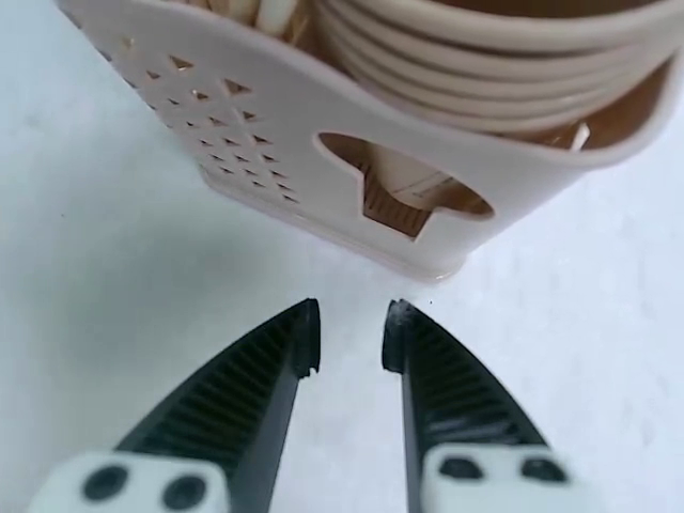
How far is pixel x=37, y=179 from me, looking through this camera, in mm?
~264 millimetres
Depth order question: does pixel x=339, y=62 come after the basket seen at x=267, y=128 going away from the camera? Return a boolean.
false
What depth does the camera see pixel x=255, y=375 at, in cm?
~10.4 centimetres
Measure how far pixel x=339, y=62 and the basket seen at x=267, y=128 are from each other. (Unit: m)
~0.051 metres
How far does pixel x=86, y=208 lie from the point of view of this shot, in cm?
~25.7 centimetres
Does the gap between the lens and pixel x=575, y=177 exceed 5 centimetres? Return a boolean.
true
